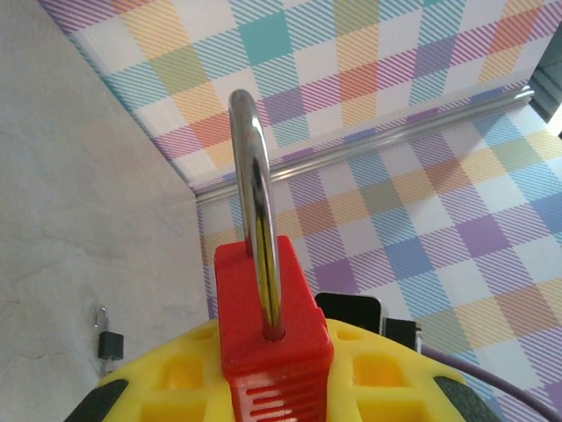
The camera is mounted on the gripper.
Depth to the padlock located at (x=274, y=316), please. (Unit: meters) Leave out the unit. 0.071
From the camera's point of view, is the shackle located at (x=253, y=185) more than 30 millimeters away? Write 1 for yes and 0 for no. 1
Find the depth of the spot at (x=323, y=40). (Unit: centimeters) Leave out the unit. 67.6
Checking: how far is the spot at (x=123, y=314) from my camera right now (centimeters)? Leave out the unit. 45.7
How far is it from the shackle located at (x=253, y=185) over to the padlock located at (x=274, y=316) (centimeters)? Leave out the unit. 2.8
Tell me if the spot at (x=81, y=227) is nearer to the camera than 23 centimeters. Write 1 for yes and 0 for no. 0
